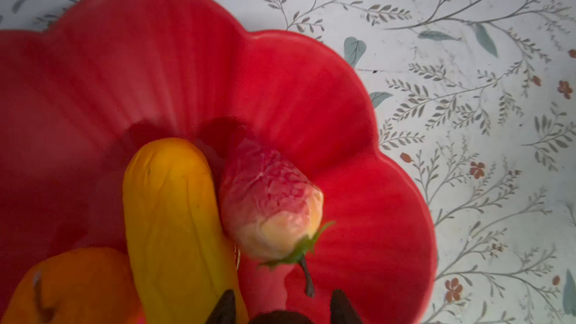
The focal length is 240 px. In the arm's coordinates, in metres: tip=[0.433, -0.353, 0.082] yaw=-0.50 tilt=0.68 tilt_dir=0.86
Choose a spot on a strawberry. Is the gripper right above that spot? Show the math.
Strawberry: at (269, 200)
Going straight down, the gripper lands at: (281, 301)
Error right in the image ≈ -0.005 m
Error up in the image ≈ 0.037 m
Image right, in the arm's axes = (cos(yaw), sin(yaw)) = (cos(-0.50), sin(-0.50)) = (0.878, -0.479)
Image up, in the arm's axes = (-sin(yaw), cos(yaw)) = (0.479, 0.878)
Move = error right × image right + error up × image up = -0.005 × (0.878, -0.479) + 0.037 × (0.479, 0.878) = (0.013, 0.035) m
Goal = tip + move = (0.433, -0.353) + (0.013, 0.035) = (0.446, -0.318) m
Distance to move = √(0.013² + 0.035²) = 0.037 m
Lined up (within 0.02 m)? 0.037 ≥ 0.02, so no
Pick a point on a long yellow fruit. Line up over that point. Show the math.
Long yellow fruit: at (173, 230)
Going straight down, the gripper lands at: (281, 301)
Error right in the image ≈ -0.043 m
Error up in the image ≈ 0.027 m
Image right, in the arm's axes = (cos(yaw), sin(yaw)) = (cos(-0.50), sin(-0.50)) = (0.878, -0.479)
Image up, in the arm's axes = (-sin(yaw), cos(yaw)) = (0.479, 0.878)
Move = error right × image right + error up × image up = -0.043 × (0.878, -0.479) + 0.027 × (0.479, 0.878) = (-0.025, 0.044) m
Goal = tip + move = (0.433, -0.353) + (-0.025, 0.044) = (0.408, -0.309) m
Distance to move = √((-0.025)² + 0.044²) = 0.051 m
Lined up already (within 0.02 m)? 0.051 ≥ 0.02, so no
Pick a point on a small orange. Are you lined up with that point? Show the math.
Small orange: at (65, 315)
Going straight down, the gripper lands at: (281, 301)
Error right in the image ≈ -0.086 m
Error up in the image ≈ -0.006 m
Image right, in the arm's axes = (cos(yaw), sin(yaw)) = (cos(-0.50), sin(-0.50)) = (0.878, -0.479)
Image up, in the arm's axes = (-sin(yaw), cos(yaw)) = (0.479, 0.878)
Move = error right × image right + error up × image up = -0.086 × (0.878, -0.479) + (-0.006) × (0.479, 0.878) = (-0.078, 0.036) m
Goal = tip + move = (0.433, -0.353) + (-0.078, 0.036) = (0.355, -0.317) m
Distance to move = √((-0.078)² + 0.036²) = 0.086 m
Lined up (within 0.02 m)? 0.086 ≥ 0.02, so no
